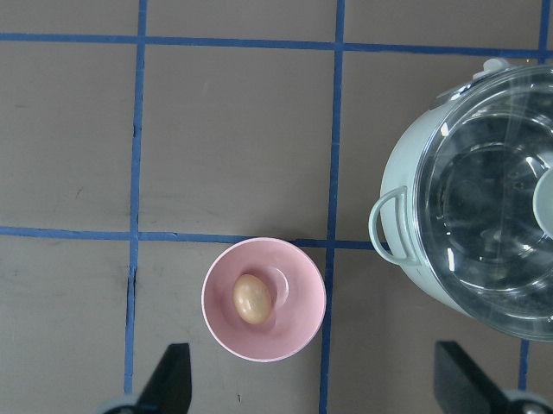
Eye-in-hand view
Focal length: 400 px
The depth of the egg at (251,298) is 18.3 in.
The depth of the pot at (399,172) is 15.0 in.
The depth of the spot at (333,34) is 18.9 in.
The depth of the bowl at (299,331) is 17.2 in.
The depth of the spot at (135,200) is 19.2 in.
